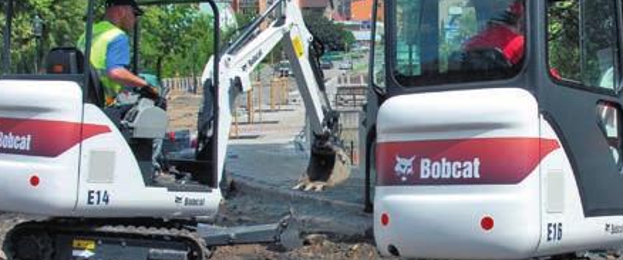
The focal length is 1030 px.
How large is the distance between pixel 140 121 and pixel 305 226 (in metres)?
4.07

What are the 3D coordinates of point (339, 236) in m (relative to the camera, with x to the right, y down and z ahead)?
(0.30, 1.16, 11.21)

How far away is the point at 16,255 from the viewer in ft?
29.8

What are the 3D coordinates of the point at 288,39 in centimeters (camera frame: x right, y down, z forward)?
(-23, -89, 1017)

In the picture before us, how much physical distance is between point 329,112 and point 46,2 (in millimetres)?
6091

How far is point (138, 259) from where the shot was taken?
345 inches

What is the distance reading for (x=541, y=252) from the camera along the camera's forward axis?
586cm

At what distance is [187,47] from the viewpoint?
5238cm

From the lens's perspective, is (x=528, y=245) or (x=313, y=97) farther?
(x=313, y=97)

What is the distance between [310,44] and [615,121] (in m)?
4.38

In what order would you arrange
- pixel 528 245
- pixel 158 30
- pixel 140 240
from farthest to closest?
pixel 158 30 > pixel 140 240 > pixel 528 245

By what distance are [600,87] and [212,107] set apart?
4.06 meters

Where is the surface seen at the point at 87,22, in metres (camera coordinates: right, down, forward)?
(-1.81, -0.88, 8.54)

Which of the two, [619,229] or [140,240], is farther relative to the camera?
[140,240]

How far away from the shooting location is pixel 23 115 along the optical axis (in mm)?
8380

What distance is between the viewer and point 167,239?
8.81 meters

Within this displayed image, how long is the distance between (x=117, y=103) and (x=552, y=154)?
414 centimetres

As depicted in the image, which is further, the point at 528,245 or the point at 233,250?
the point at 233,250

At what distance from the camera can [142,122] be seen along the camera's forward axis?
869 centimetres

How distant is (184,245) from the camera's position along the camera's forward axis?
29.0 ft

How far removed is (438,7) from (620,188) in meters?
1.64

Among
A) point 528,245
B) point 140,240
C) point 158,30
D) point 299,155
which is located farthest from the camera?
point 158,30

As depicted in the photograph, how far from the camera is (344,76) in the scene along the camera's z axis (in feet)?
166
